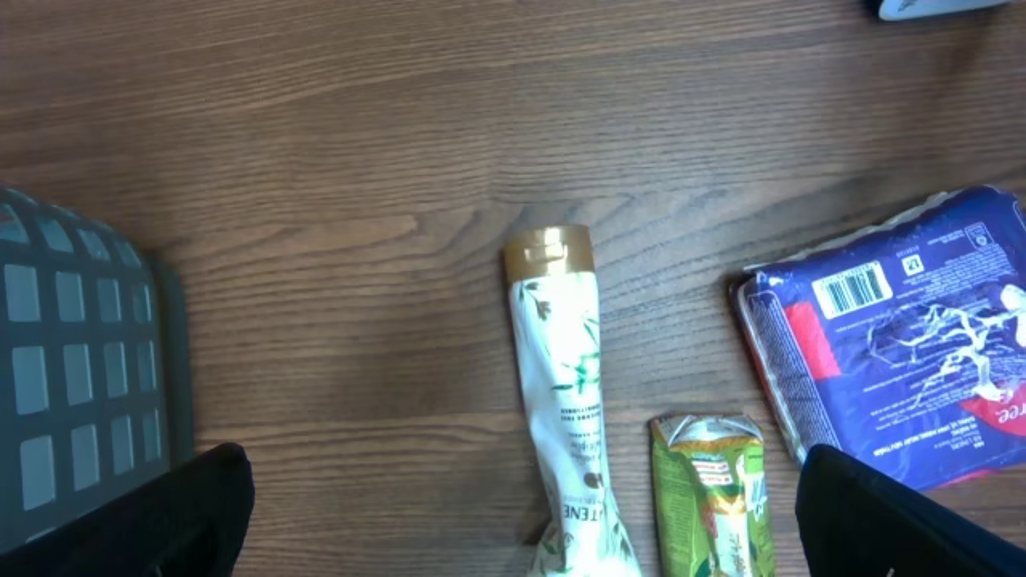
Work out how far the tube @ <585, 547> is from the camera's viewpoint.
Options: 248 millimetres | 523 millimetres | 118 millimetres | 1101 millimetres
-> 248 millimetres
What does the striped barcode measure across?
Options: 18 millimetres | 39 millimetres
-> 18 millimetres
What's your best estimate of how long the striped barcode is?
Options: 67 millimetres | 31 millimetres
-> 31 millimetres
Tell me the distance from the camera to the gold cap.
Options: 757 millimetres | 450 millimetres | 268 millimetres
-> 268 millimetres
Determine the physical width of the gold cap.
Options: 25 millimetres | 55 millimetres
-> 25 millimetres
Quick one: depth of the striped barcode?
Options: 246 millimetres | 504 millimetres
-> 246 millimetres
